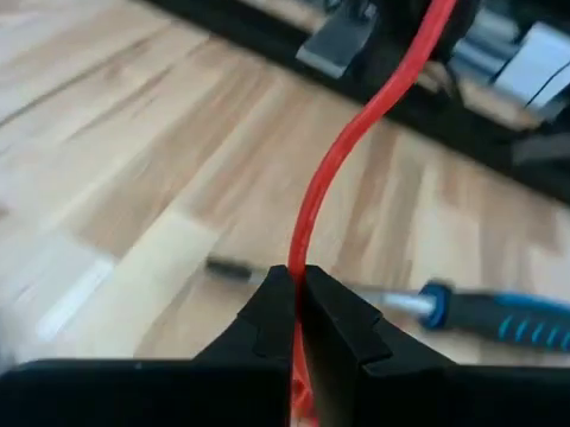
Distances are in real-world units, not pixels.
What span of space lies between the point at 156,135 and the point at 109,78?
76mm

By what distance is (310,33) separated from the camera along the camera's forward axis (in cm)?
43.2

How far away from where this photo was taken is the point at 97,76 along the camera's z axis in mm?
306

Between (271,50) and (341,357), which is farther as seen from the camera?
(271,50)

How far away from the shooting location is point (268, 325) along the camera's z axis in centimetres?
6.8

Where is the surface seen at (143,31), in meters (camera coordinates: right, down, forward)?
(-0.141, -0.181, 0.370)

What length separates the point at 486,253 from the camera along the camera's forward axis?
31.9cm

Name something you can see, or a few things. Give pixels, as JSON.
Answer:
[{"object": "red cord", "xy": [349, 141]}]

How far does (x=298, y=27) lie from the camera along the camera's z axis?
43.8cm

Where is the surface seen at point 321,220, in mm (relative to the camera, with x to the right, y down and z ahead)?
(25, 5, 284)

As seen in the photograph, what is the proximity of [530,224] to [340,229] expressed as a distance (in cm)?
19.7

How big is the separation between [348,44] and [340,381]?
1.408ft

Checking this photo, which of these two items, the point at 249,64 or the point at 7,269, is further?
the point at 249,64

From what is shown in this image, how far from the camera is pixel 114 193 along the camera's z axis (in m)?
0.239

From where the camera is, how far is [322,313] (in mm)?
75

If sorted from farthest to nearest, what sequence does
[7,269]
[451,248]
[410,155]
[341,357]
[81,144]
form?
[410,155] > [451,248] > [81,144] > [7,269] > [341,357]

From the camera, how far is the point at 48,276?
7.55 inches

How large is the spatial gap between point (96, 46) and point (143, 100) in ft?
0.270
